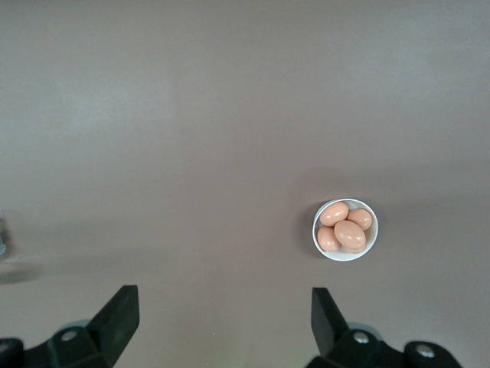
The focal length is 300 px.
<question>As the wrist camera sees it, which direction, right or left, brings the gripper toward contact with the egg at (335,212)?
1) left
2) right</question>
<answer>2</answer>
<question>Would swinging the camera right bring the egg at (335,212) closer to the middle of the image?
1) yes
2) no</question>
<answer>1</answer>
